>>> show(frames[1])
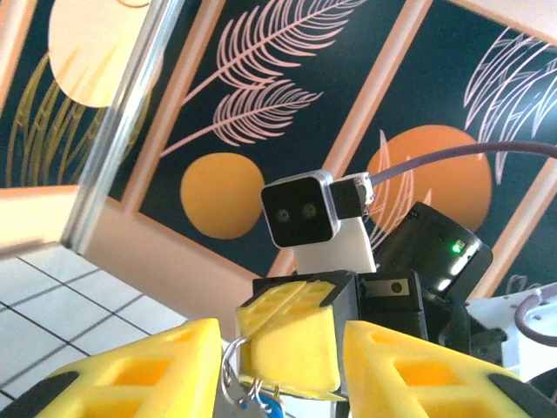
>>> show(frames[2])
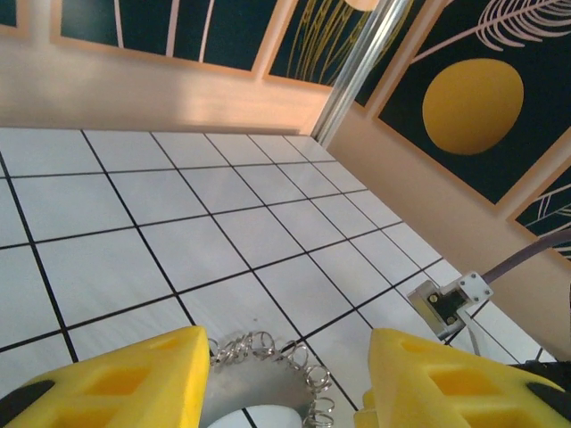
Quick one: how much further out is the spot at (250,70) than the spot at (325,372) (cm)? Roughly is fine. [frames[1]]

53 centimeters

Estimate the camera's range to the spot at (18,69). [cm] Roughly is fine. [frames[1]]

47 centimeters

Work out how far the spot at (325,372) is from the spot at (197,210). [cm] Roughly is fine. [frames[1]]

61 centimeters

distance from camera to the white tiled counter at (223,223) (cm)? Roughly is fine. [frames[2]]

47 centimeters

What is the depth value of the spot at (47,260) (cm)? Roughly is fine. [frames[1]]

61 centimeters

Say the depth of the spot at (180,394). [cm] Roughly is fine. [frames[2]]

7 centimeters

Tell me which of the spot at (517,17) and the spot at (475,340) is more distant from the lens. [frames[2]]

the spot at (517,17)

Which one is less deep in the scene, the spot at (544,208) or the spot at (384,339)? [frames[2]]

the spot at (384,339)

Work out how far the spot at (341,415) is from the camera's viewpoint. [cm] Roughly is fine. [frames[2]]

33 centimeters

